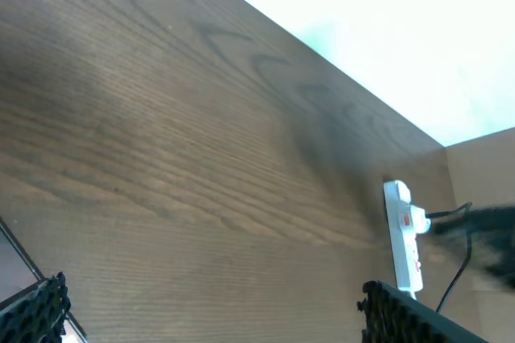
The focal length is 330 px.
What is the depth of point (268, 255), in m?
0.402
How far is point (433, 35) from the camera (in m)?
0.566
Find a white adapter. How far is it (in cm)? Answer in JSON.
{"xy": [408, 222], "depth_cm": 59.4}
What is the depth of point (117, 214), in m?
0.292
